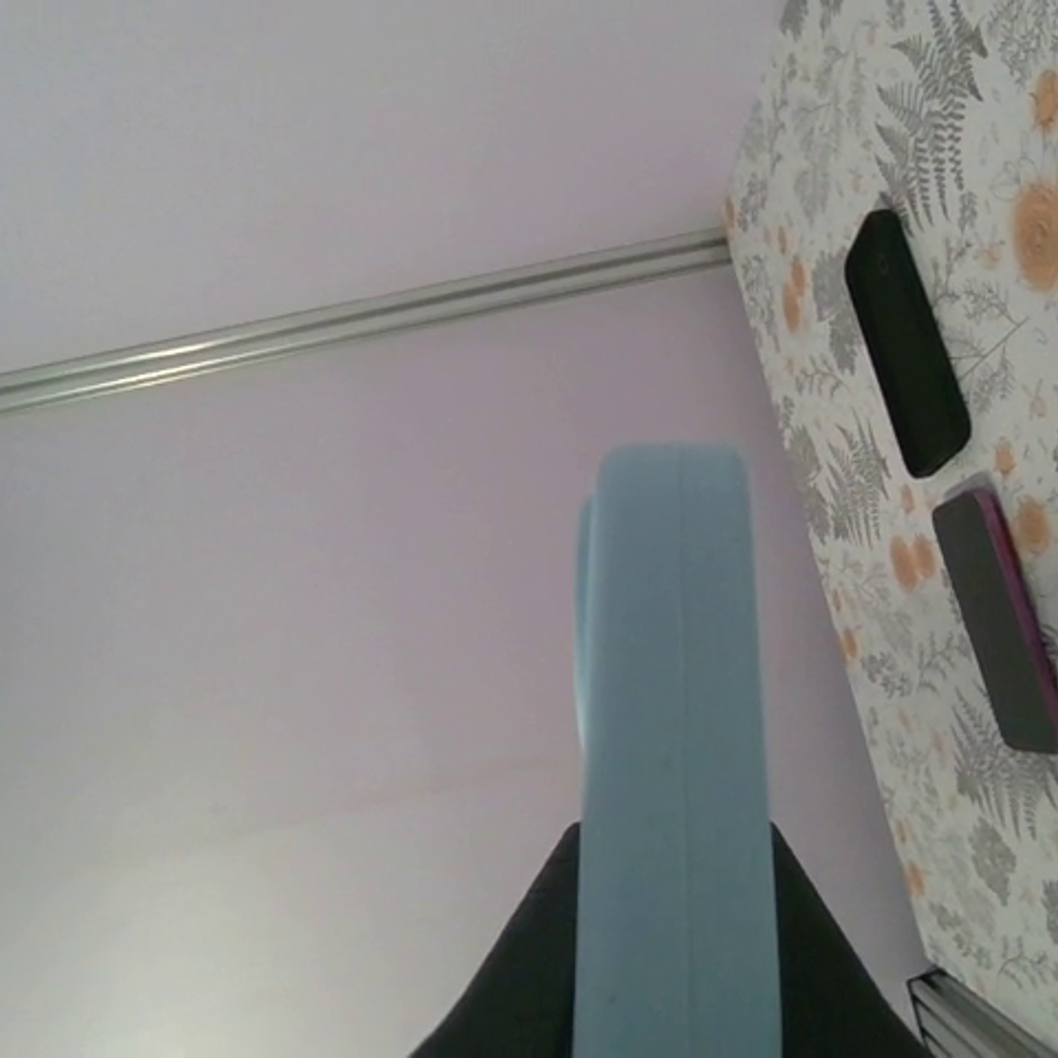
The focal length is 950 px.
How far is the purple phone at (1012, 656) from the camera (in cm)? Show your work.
Physical size ≈ 14.6 cm
Edge pixels: (958, 495), (1044, 752)
Apparent size = sqrt((1044 - 958)^2 + (752 - 495)^2) = 271 px
Depth = focal length * physical size / apparent size = 950 * 14.6 / 271 = 51.2 cm
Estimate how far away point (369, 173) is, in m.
0.698
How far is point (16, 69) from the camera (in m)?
0.516
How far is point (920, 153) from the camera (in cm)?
50.0
